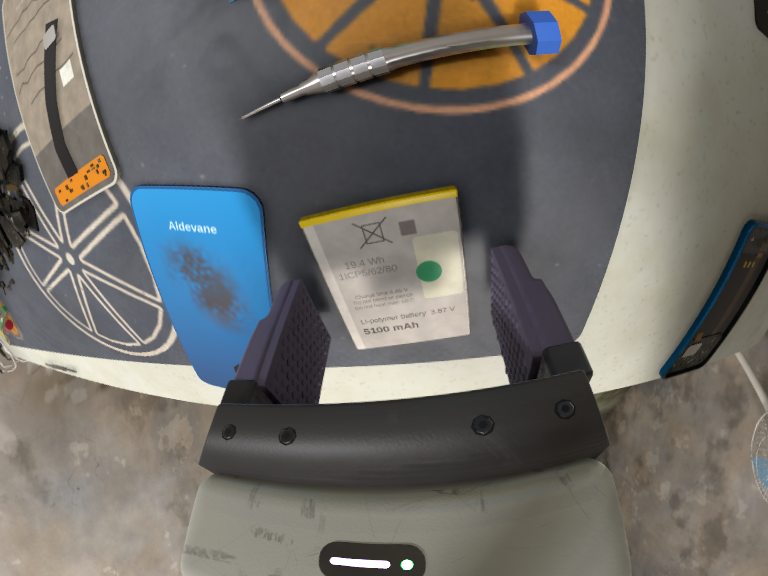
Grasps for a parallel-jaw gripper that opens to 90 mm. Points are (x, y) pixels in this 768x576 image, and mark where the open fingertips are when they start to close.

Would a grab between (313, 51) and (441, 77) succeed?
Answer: No

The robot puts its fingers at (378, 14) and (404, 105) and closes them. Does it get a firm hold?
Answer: Yes

